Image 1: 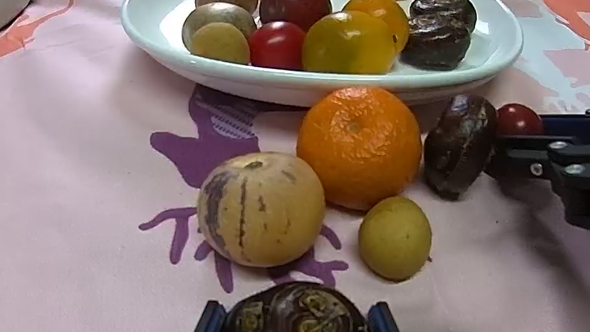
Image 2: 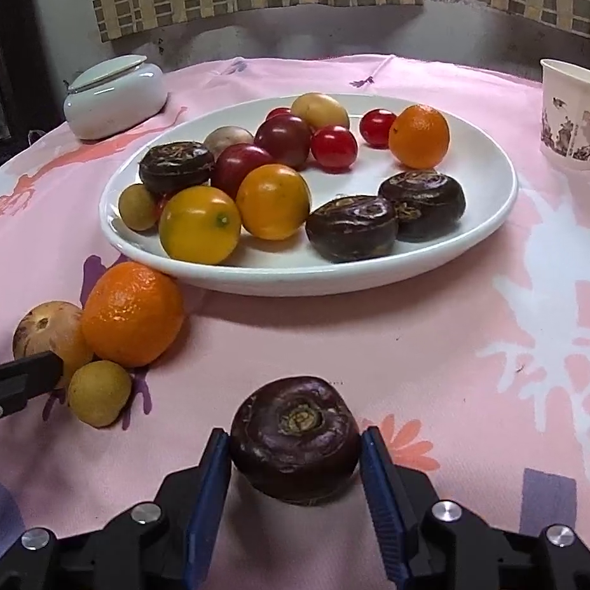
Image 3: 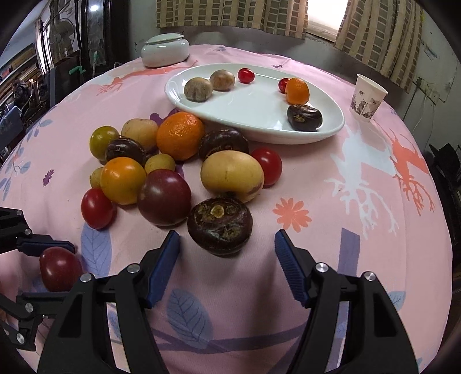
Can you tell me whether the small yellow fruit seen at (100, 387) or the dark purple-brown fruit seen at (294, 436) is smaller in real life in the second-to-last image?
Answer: the small yellow fruit
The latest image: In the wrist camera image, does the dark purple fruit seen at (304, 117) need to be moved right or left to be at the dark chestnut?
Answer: left
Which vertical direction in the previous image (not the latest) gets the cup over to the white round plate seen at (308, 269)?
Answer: down
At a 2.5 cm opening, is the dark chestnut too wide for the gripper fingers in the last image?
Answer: yes
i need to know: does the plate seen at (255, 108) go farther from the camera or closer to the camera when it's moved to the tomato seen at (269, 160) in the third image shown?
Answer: closer
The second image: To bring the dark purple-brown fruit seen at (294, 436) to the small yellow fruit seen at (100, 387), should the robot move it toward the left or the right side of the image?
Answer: left
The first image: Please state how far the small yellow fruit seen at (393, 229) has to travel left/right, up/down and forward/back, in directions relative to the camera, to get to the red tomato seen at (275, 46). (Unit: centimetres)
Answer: left: 4.1 cm / up: 8.3 cm / forward: 5.0 cm
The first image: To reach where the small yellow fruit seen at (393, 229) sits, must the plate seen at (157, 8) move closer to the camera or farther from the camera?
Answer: closer
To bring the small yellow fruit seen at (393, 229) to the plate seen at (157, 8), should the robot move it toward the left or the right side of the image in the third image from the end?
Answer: left
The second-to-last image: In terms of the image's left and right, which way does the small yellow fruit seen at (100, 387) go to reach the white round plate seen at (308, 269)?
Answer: right
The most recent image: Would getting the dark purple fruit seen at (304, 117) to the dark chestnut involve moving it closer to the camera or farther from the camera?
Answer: closer
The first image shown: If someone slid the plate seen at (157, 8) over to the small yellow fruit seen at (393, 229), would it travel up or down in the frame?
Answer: down
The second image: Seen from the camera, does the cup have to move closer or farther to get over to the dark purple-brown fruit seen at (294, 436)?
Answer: closer
